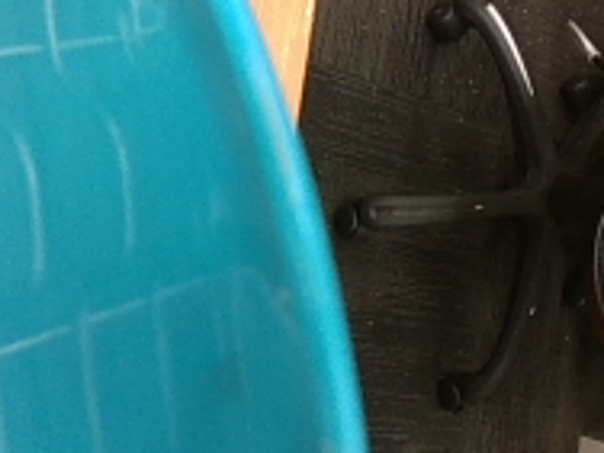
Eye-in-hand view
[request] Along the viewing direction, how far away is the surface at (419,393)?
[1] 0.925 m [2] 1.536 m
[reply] 2
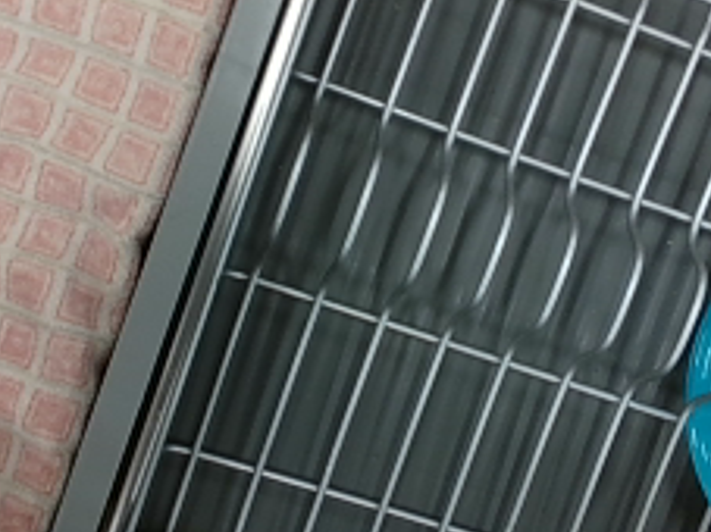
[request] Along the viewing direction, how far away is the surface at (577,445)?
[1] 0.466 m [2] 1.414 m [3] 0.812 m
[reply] 1
